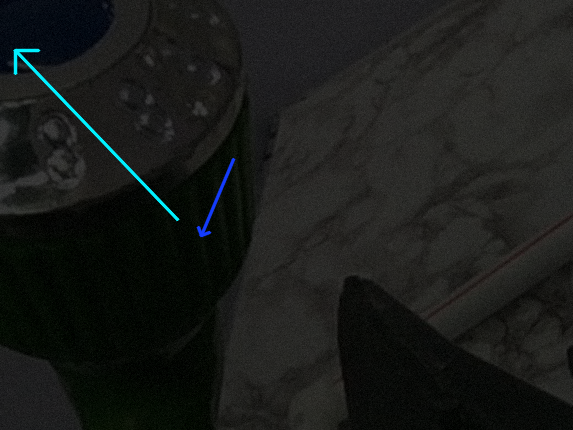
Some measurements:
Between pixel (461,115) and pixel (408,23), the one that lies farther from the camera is pixel (408,23).
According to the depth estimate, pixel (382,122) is 0.790 meters from the camera.
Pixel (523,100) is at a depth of 0.660 meters.
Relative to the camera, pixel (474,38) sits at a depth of 0.744 meters.
